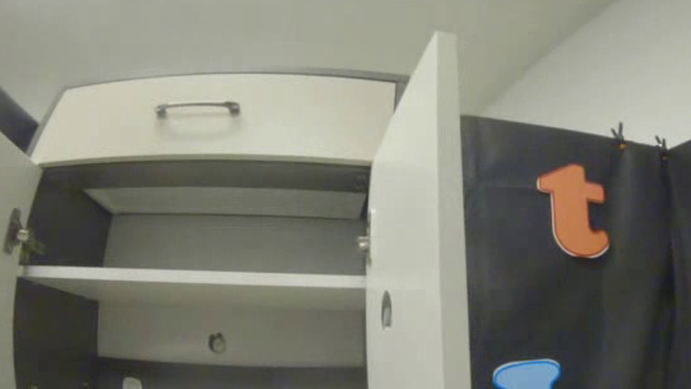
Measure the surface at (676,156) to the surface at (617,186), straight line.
Approximately 10.7 inches.
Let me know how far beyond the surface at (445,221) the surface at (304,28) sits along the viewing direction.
Approximately 77.4 inches.
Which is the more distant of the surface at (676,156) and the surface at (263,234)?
The surface at (676,156).
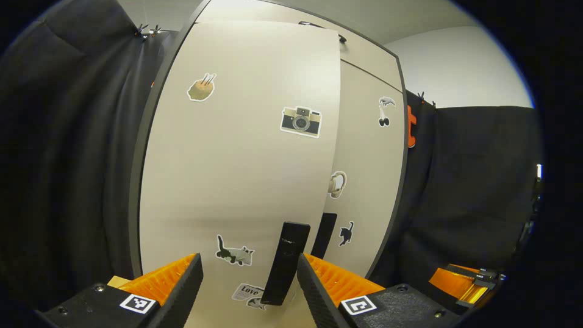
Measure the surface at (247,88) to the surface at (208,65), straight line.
Approximately 2.2 inches.
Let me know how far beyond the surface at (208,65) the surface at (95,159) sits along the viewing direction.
Approximately 7.7 inches.
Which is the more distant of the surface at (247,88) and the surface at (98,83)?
The surface at (98,83).
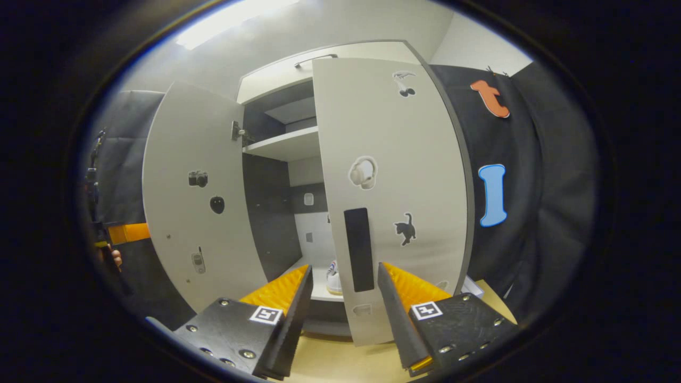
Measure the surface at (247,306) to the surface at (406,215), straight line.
Approximately 10.2 inches.
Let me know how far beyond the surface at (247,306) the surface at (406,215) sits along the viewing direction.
Approximately 8.0 inches.
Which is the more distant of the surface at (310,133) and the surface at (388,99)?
The surface at (310,133).
